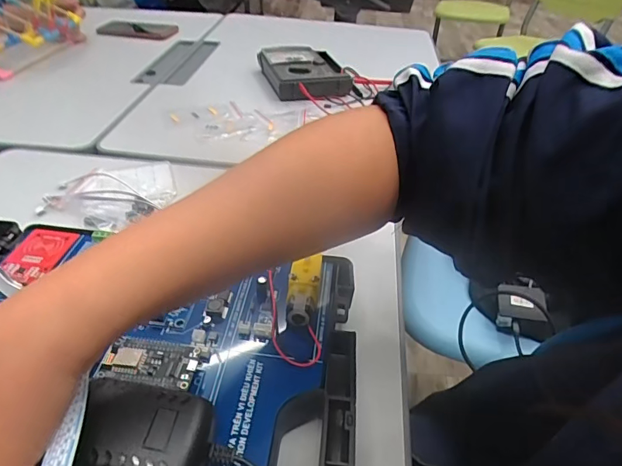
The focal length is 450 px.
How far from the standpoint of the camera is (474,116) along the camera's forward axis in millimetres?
229

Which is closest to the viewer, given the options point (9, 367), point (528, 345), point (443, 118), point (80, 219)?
point (9, 367)

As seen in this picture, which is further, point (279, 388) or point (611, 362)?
point (279, 388)

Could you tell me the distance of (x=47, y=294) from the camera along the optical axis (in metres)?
0.176

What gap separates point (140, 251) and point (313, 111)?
50.3 centimetres

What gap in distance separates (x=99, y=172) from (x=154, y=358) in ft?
0.963

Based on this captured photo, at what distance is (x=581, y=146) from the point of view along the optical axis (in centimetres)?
20.1

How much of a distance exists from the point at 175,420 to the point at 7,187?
0.447 meters

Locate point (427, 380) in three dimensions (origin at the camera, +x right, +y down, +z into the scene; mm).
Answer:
(270, 342, 1035)

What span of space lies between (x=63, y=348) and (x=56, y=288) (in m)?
0.024

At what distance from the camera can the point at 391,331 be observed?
368mm

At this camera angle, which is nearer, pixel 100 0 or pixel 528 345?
pixel 528 345

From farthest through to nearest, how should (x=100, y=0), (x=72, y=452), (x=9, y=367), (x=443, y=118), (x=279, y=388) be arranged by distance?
(x=100, y=0)
(x=279, y=388)
(x=443, y=118)
(x=72, y=452)
(x=9, y=367)

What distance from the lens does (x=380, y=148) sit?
25.2 centimetres

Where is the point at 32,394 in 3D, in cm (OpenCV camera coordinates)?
(-10.7, 6.2, 17.2)

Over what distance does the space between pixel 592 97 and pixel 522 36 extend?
1.461m

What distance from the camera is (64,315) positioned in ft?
0.569

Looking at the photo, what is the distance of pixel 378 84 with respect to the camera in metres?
0.725

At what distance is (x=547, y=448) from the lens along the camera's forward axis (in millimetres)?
222

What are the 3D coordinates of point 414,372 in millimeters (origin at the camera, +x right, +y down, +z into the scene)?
(241, 326, 1039)

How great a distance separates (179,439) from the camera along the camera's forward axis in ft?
0.748

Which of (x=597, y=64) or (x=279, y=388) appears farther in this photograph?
(x=279, y=388)

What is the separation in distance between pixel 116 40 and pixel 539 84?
0.865 metres
